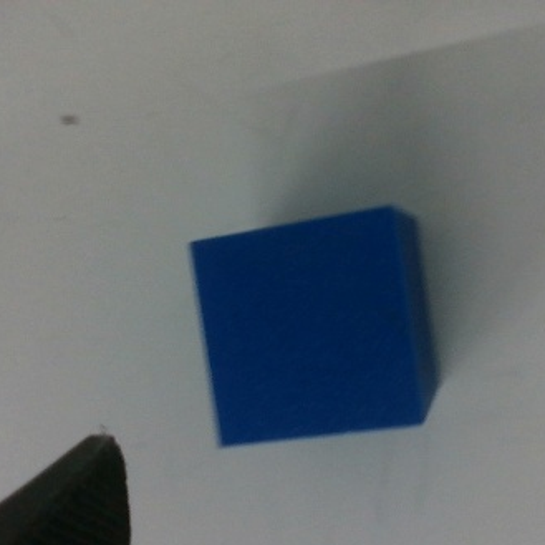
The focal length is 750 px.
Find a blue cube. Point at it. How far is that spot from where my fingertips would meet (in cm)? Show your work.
Where the fingertips would meet: at (353, 496), depth ≈ 11.9 cm
Blue cube: at (308, 284), depth ≈ 17.9 cm
Forward = object depth − fingertip depth = 17.9 − 11.9 = 6.0 cm
Right of the fingertips ≈ -0.7 cm
Down from the fingertips ≈ -3.5 cm
Total distance = √(forward² + right² + down²) = √(6.0² + (-0.7)² + (-3.5)²) = 7.0 cm
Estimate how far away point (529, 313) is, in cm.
21.9
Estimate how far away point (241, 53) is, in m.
0.233
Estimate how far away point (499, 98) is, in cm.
21.6
